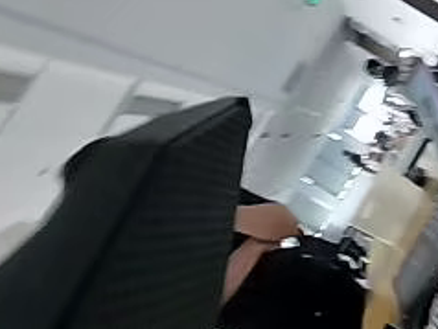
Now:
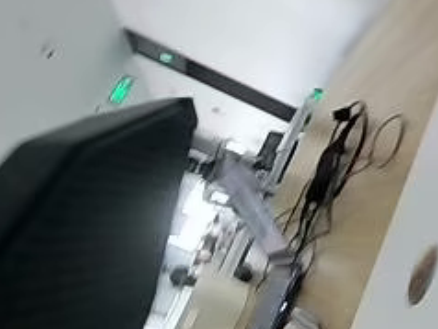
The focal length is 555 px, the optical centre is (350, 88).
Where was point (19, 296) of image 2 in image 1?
on the gripper
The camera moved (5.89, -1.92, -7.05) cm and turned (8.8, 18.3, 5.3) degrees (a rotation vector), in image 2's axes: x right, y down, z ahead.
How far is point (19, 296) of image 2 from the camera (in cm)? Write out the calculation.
Same point in image 1: it moves with the camera, so can't triangulate
Estimated depth ≈ 5.7 cm
